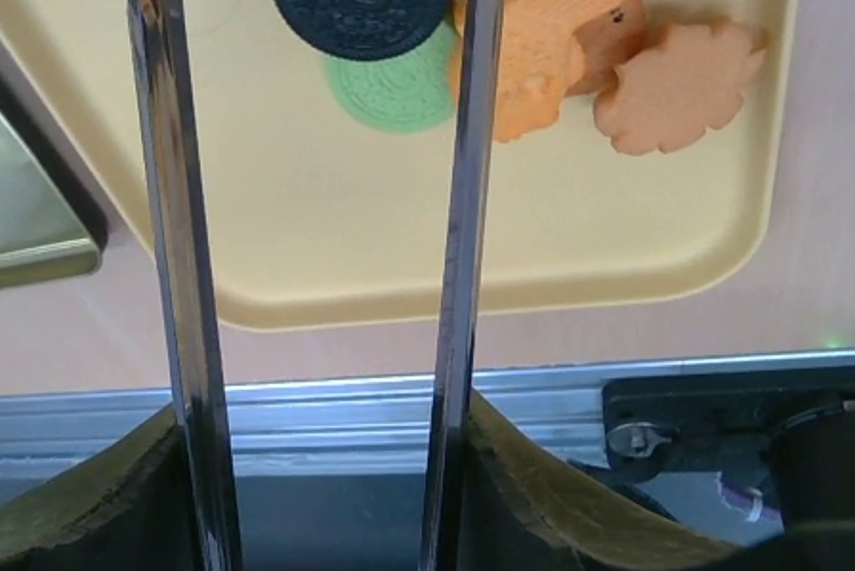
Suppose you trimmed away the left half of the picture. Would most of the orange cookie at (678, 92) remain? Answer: Yes.
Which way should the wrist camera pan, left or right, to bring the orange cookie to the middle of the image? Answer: Right.
